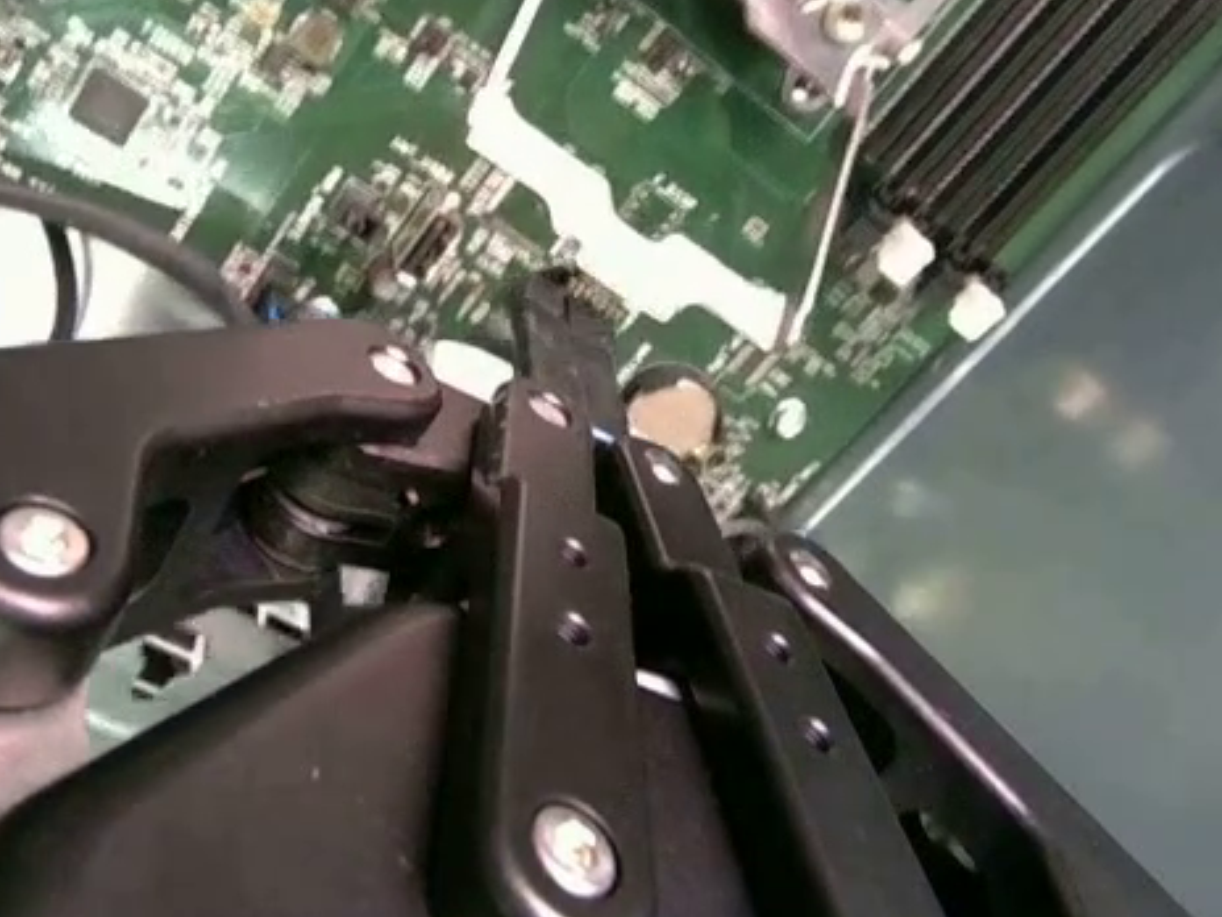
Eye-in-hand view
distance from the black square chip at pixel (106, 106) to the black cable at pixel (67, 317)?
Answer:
4.3 centimetres
